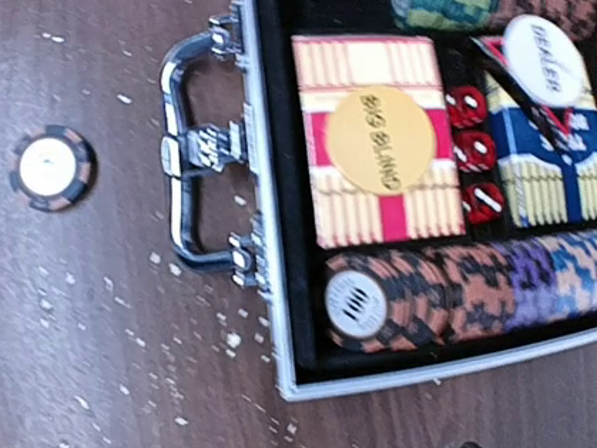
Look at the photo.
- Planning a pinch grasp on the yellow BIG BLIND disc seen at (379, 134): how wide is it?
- ~4.5 cm.
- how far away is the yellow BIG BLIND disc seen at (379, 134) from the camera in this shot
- ~18.9 cm.
